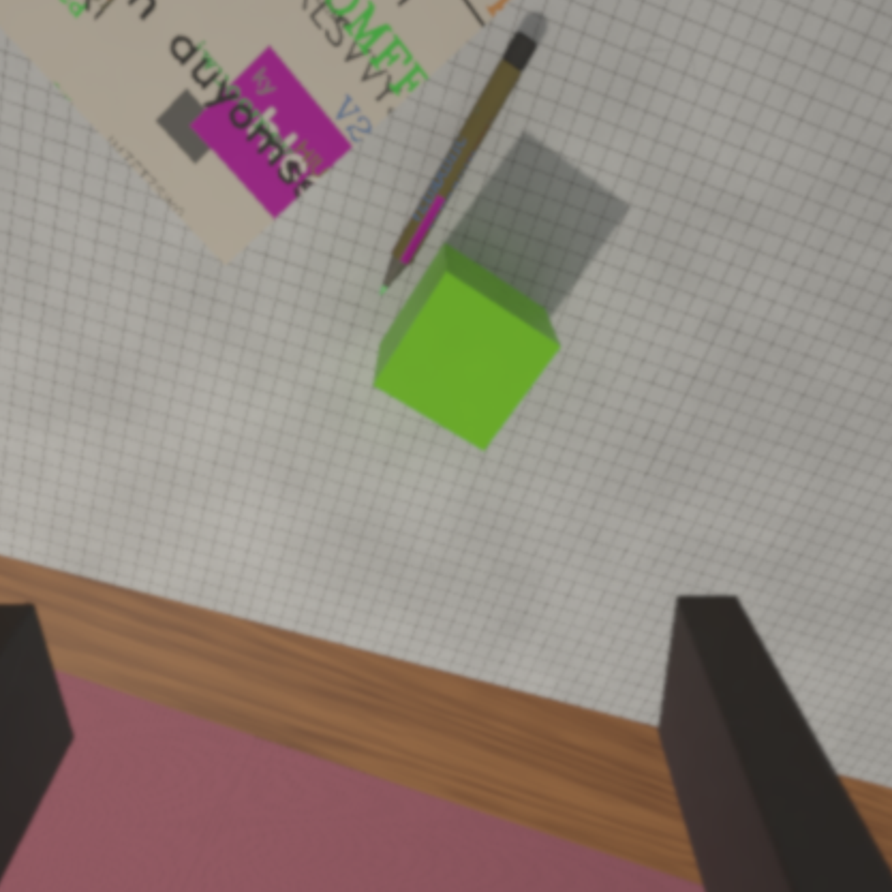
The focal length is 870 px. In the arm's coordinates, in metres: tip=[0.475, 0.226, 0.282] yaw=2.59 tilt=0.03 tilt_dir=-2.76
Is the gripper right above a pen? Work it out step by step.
Pen: at (460, 155)
Where the gripper would land: (411, 196)
Error right in the image: about 0.020 m
Error up in the image: about 0.017 m
Image right, in the arm's axes = (cos(yaw), sin(yaw)) = (cos(2.59), sin(2.59)) = (-0.852, 0.524)
Image up, in the arm's axes = (-sin(yaw), cos(yaw)) = (-0.524, -0.852)
Move = error right * image right + error up * image up = 0.020 * (-0.852, 0.524) + 0.017 * (-0.524, -0.852) = (-0.026, -0.004) m
Goal = tip + move = (0.475, 0.226) + (-0.026, -0.004) = (0.449, 0.222) m
Distance to move = sqrt((-0.026)^2 + (-0.004)^2) = 0.026 m
Lined up (within 0.02 m)? 0.026 >= 0.02, so no
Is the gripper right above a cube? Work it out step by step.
Cube: at (465, 349)
Where the gripper would land: (411, 196)
Error right in the image: about 0.020 m
Error up in the image: about -0.049 m
Image right, in the arm's axes = (cos(yaw), sin(yaw)) = (cos(2.59), sin(2.59)) = (-0.852, 0.524)
Image up, in the arm's axes = (-sin(yaw), cos(yaw)) = (-0.524, -0.852)
Move = error right * image right + error up * image up = 0.020 * (-0.852, 0.524) + (-0.049) * (-0.524, -0.852) = (0.009, 0.052) m
Goal = tip + move = (0.475, 0.226) + (0.009, 0.052) = (0.484, 0.278) m
Distance to move = sqrt(0.009^2 + 0.052^2) = 0.053 m
Lined up (within 0.02 m)? 0.053 >= 0.02, so no
